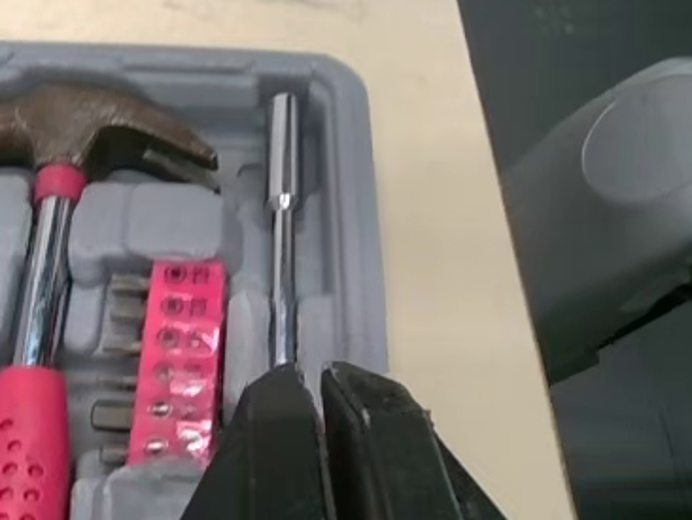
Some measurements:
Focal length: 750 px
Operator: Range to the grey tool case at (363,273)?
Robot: Around 16.4 cm
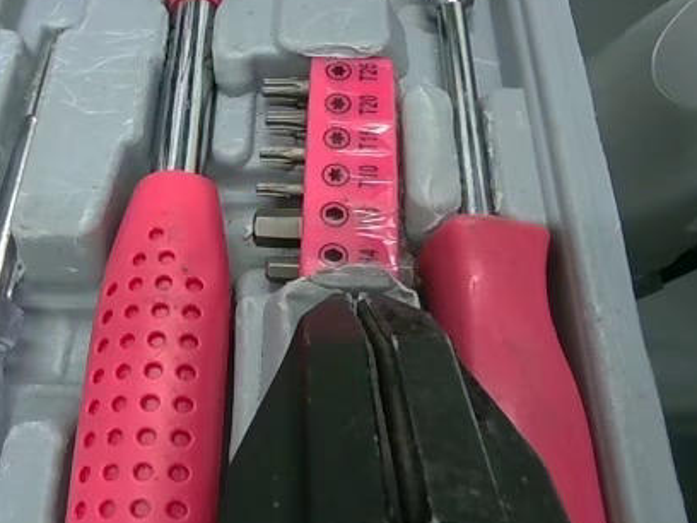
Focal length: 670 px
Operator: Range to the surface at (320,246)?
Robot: Around 10.5 cm
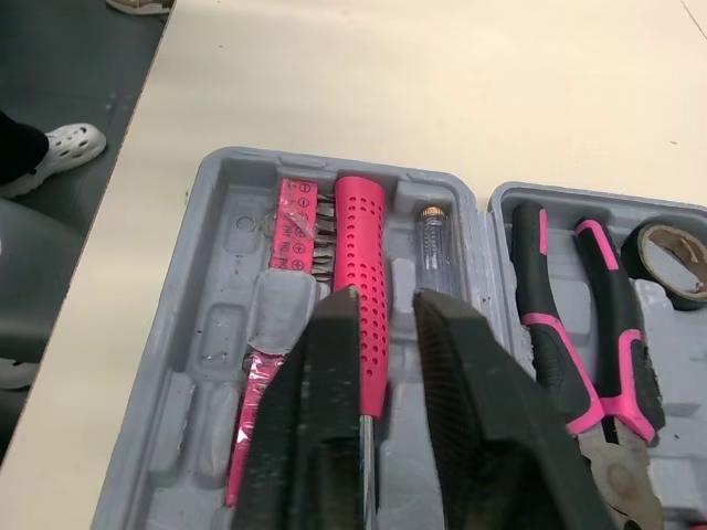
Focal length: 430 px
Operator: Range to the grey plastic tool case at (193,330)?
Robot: Around 16.0 cm
